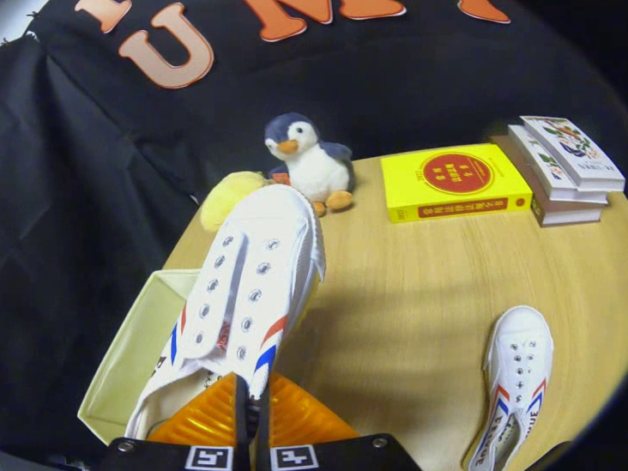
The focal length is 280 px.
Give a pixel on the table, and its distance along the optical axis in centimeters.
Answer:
(413,313), 34.2 centimeters

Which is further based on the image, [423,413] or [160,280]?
[160,280]

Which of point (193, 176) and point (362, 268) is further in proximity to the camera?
point (193, 176)

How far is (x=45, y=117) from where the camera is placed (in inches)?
22.99

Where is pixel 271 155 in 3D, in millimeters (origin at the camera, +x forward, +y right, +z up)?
(830, -121, 283)

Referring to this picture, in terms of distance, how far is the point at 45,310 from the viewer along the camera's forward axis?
58.9 centimetres

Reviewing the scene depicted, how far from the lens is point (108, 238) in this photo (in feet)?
2.953

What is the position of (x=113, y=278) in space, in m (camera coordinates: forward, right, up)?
(0.901, -0.786, -0.188)

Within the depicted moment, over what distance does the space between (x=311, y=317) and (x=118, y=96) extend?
1038mm

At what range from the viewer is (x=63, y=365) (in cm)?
58.5

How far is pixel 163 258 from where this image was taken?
1.036 m

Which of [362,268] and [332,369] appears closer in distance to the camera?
[332,369]

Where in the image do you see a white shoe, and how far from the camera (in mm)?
(251, 289), 137 mm

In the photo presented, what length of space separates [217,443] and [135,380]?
12.07 inches

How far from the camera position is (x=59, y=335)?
0.615 metres

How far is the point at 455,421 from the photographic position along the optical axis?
0.211 metres

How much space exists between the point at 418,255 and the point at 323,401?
0.884 feet

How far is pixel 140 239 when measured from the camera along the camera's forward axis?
969mm

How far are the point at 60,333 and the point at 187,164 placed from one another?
87.4cm
